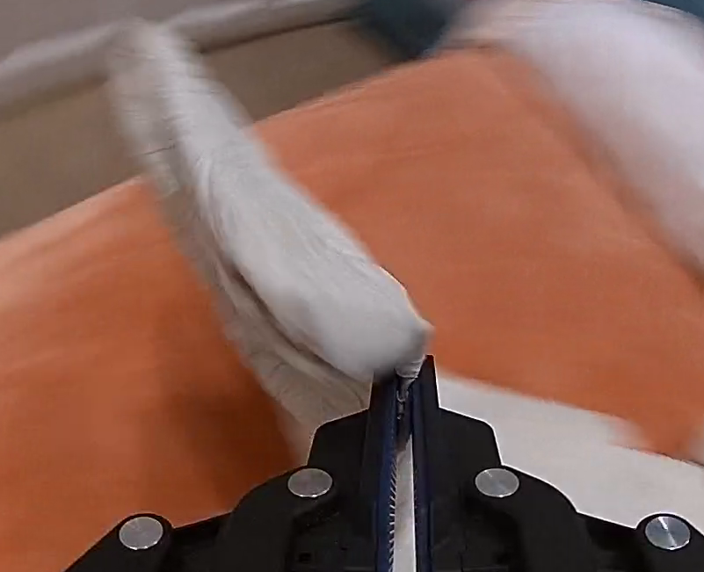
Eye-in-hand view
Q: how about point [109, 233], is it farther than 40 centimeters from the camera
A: No
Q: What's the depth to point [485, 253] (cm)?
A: About 47.9 centimeters.
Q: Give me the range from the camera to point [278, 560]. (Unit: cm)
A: About 6.5 centimeters.
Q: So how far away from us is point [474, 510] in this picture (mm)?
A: Point [474, 510] sits about 77 millimeters away.
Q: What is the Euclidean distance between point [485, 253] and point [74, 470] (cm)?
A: 37.9 centimeters
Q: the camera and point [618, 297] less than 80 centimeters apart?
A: Yes
